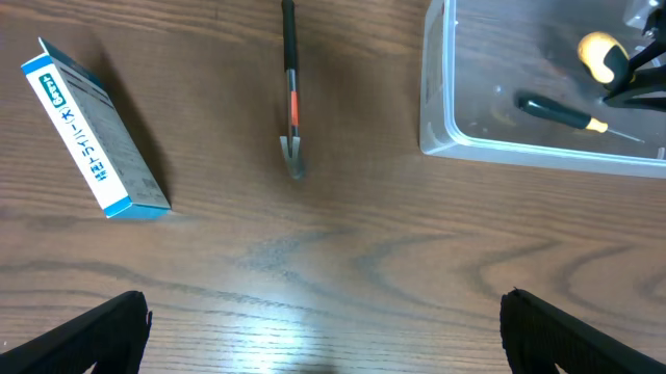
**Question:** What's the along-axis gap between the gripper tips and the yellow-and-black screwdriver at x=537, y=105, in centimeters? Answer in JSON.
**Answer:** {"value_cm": 28.7}

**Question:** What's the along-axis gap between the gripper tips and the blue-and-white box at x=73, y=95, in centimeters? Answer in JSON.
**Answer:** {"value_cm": 18.5}

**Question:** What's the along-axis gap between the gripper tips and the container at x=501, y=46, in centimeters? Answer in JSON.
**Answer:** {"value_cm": 33.3}

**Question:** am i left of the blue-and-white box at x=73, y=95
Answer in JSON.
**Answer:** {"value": false}

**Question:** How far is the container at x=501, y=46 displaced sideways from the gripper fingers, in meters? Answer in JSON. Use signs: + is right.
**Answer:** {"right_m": 0.183}

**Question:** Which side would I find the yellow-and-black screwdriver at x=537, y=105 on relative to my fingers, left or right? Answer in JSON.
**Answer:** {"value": "right"}

